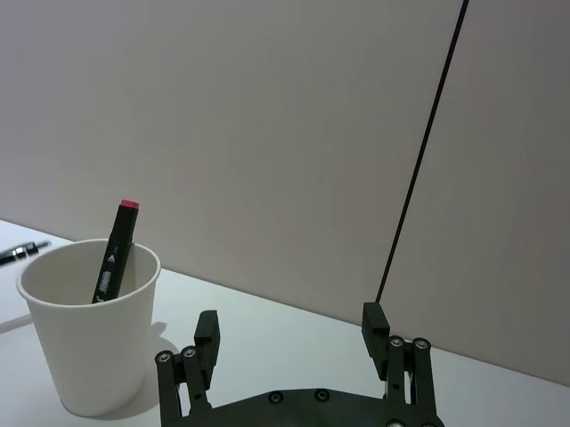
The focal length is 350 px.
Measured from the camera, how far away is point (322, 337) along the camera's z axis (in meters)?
0.385

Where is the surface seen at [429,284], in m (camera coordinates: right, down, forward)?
(0.154, 0.074, 0.368)

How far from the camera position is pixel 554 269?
0.326 meters

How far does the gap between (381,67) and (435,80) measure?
4.7cm

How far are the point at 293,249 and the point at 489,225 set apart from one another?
0.200 metres

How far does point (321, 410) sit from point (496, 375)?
337 mm

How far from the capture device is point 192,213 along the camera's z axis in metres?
0.426

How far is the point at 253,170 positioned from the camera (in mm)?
381

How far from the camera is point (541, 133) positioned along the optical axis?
11.40 inches

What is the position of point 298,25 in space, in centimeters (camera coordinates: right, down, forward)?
(1.4, -17.0, 31.4)

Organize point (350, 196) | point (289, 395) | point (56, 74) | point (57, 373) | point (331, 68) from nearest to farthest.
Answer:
1. point (289, 395)
2. point (57, 373)
3. point (331, 68)
4. point (350, 196)
5. point (56, 74)

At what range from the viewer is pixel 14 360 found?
0.318m

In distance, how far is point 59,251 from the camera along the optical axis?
0.271m

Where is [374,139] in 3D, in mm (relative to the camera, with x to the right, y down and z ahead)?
(86, -71, 331)

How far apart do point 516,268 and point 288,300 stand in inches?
9.65

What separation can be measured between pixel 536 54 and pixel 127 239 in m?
0.354

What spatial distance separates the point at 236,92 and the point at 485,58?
8.81 inches

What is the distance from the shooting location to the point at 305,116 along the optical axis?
0.343m

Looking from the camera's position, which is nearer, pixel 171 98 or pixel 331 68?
pixel 331 68

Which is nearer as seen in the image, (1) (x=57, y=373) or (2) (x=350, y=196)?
(1) (x=57, y=373)

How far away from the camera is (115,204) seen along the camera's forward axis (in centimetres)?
45.8

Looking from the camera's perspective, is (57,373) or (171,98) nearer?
(57,373)

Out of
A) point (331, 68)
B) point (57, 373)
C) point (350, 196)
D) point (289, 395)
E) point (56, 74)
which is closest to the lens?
point (289, 395)
